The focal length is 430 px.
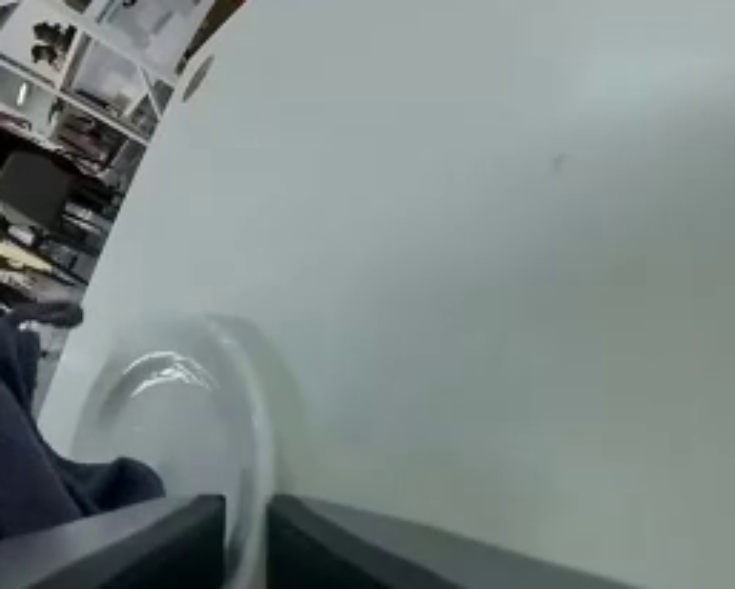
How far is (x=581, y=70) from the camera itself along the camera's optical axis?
12.2 cm

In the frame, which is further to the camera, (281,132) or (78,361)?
(78,361)

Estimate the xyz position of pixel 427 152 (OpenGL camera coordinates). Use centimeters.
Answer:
(2.2, 5.0, -15.3)

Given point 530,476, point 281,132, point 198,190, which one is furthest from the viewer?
point 198,190

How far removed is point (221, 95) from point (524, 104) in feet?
0.921

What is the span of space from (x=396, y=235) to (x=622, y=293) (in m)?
0.073

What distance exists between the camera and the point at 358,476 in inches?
4.70

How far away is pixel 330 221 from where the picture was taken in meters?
0.175

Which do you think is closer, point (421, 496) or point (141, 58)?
point (421, 496)

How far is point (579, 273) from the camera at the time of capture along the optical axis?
105mm

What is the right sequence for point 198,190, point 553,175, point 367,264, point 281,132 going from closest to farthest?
1. point 553,175
2. point 367,264
3. point 281,132
4. point 198,190

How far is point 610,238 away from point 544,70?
0.064 metres

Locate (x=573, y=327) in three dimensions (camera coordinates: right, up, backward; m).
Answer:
(0.048, -0.008, -0.101)

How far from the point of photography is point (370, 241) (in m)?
0.155

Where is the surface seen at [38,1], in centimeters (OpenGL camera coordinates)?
(-115.4, 112.8, -109.9)

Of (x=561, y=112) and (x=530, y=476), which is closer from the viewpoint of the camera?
(x=530, y=476)

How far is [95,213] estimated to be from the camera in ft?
9.059

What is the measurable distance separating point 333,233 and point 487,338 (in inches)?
3.14

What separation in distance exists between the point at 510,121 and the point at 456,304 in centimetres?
6.1

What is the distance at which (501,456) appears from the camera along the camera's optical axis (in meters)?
0.099

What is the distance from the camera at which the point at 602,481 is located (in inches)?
3.32

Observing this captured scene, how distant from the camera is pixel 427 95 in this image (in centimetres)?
16.4

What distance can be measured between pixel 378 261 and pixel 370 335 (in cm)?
2.7
